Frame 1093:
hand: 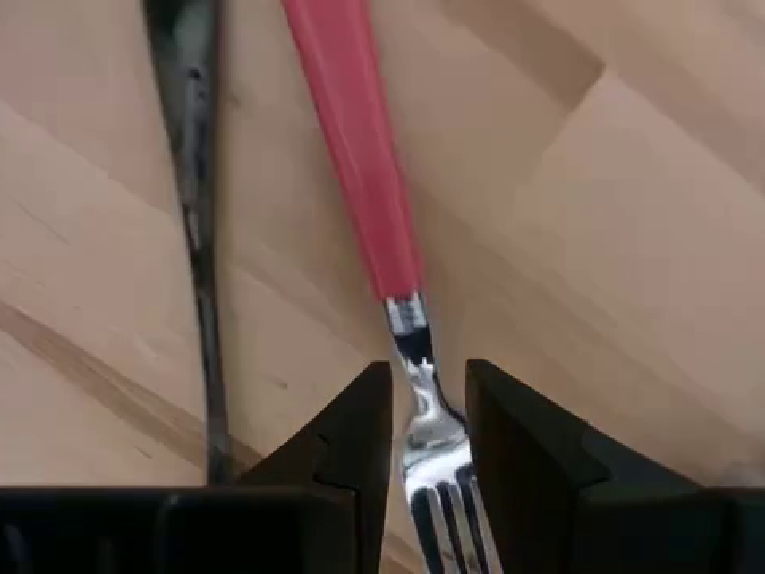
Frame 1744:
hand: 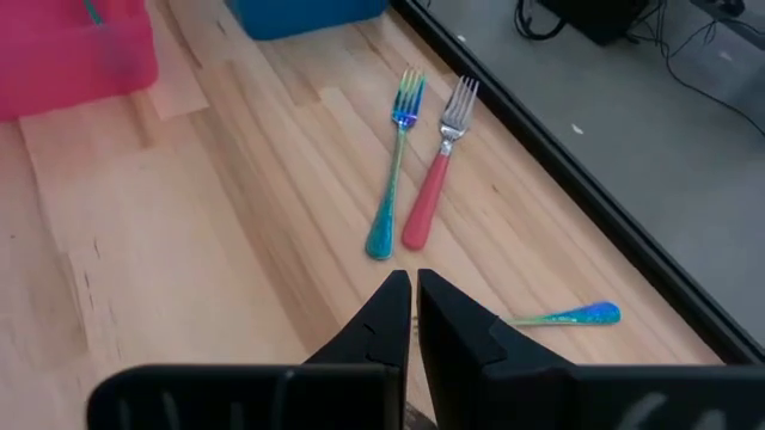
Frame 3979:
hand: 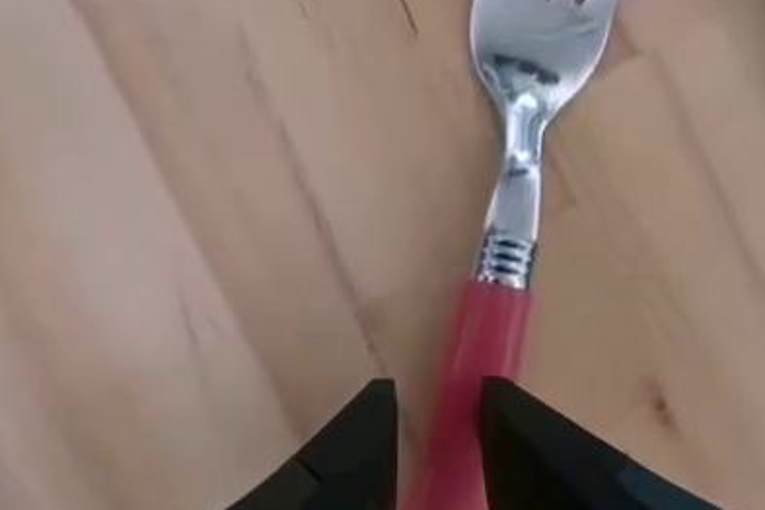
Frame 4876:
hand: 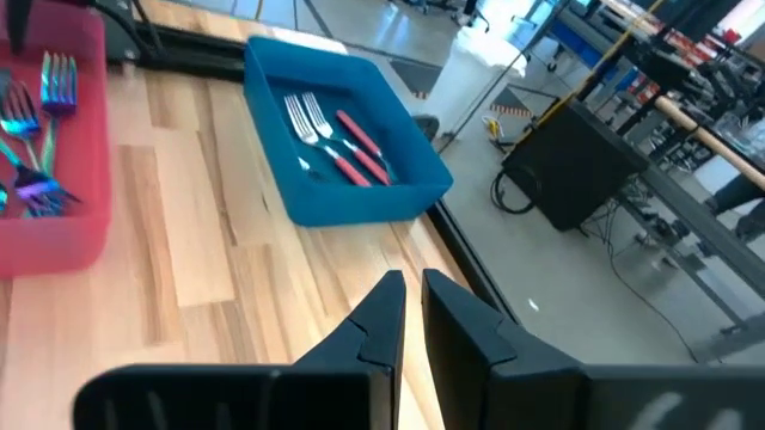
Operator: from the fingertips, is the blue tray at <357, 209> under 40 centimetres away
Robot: Yes.
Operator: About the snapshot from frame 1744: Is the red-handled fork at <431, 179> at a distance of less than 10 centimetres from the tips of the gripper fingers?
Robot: No.
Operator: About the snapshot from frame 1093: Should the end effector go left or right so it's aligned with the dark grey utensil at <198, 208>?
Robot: Left.
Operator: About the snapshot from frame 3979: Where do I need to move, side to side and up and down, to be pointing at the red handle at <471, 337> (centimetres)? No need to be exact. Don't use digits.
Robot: Right zero centimetres; up one centimetre.
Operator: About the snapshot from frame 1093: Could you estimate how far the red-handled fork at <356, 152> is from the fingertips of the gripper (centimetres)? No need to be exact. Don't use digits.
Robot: Five centimetres.
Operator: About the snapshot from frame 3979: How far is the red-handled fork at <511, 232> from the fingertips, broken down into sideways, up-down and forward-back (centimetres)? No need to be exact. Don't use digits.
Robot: Right one centimetre; up three centimetres; forward one centimetre.
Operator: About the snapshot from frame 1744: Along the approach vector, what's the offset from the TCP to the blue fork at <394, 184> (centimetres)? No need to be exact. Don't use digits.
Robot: Twenty-two centimetres.
